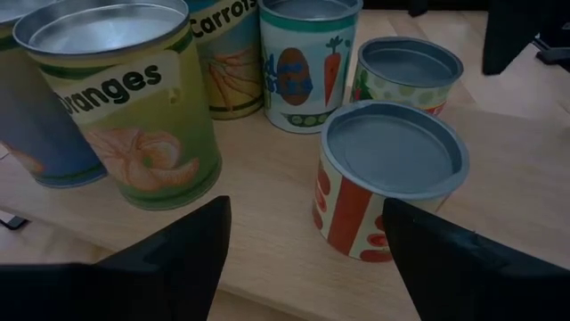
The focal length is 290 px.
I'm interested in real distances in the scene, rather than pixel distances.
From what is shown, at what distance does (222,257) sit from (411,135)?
4.17 inches

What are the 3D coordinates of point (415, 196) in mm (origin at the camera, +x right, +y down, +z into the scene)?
(49, 13, 110)

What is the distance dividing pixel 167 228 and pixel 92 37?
8.7 cm

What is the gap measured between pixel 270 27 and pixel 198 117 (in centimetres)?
7.4

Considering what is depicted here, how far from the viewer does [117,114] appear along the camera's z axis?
118 millimetres

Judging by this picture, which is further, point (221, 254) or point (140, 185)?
point (140, 185)

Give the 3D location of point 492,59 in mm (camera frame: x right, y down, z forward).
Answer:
(136, -69, 189)

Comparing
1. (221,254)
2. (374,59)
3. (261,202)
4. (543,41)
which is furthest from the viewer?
(543,41)

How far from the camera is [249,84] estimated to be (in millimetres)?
216

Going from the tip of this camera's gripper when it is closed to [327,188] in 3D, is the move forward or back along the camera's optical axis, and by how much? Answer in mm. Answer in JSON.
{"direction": "forward", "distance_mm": 25}

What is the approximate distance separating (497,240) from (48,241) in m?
0.29

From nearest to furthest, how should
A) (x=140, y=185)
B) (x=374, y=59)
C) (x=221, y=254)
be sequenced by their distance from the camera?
(x=221, y=254), (x=140, y=185), (x=374, y=59)

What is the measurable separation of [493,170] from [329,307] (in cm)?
15.1

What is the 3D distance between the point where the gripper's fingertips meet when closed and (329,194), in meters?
0.03

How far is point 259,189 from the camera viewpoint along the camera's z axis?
18.6 centimetres

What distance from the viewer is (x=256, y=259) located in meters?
0.15

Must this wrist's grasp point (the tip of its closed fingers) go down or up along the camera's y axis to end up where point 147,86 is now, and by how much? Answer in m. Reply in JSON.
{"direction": "up", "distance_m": 0.050}

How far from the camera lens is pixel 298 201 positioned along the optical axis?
0.18m

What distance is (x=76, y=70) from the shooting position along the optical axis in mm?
104

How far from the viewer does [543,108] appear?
316mm

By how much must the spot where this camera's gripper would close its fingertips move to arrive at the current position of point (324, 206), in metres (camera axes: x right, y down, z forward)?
(0.009, 0.003, 0.035)

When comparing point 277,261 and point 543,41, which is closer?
point 277,261

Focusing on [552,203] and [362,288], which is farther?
[552,203]

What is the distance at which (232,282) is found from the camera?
145 millimetres

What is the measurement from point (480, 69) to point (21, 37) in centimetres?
44.6

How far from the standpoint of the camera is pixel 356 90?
0.666ft

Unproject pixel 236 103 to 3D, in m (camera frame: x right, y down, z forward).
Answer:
(-0.039, -0.045, 0.222)
